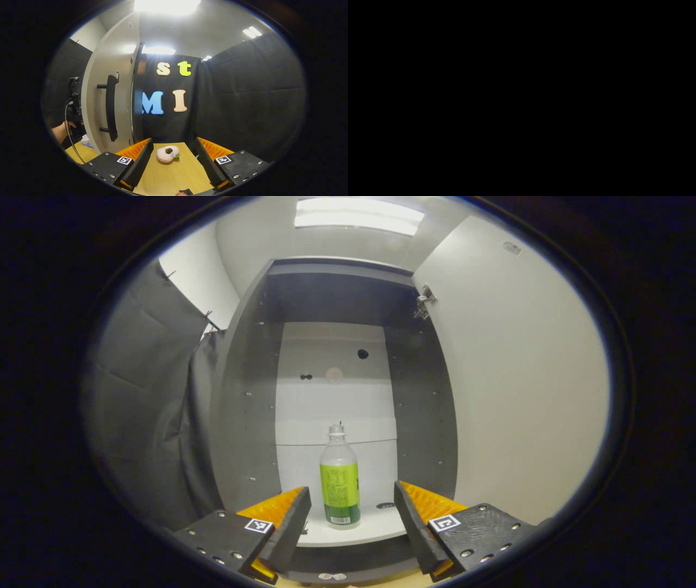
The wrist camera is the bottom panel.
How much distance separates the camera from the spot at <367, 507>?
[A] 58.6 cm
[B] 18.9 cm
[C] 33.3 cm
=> C
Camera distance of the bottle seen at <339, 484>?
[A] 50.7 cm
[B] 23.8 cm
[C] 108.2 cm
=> B
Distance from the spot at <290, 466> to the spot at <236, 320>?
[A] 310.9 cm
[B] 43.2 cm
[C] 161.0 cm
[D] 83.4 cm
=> B
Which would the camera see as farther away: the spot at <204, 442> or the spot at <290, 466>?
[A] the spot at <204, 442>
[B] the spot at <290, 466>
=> A
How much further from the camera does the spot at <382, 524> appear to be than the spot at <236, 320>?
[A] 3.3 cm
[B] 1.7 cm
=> A
